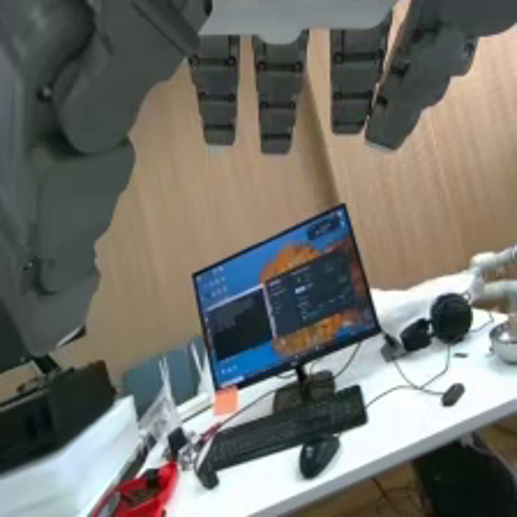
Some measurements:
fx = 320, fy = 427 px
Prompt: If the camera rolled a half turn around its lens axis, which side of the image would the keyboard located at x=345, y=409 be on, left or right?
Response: left

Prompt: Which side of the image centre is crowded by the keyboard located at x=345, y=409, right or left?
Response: right

